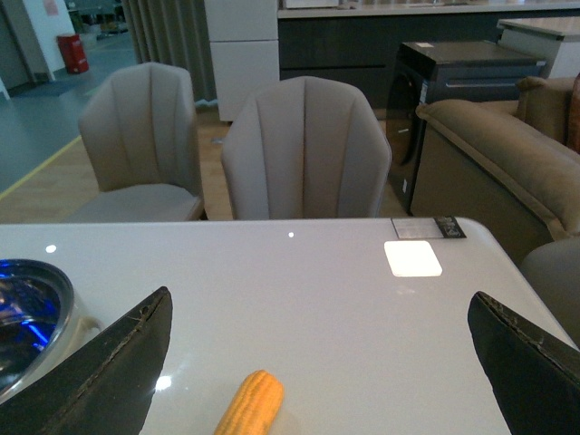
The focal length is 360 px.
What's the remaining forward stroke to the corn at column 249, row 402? 6.0 inches
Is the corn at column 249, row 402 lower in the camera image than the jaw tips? yes
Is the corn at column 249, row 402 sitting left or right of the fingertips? left
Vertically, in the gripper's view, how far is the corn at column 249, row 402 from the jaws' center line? 11.0 inches down
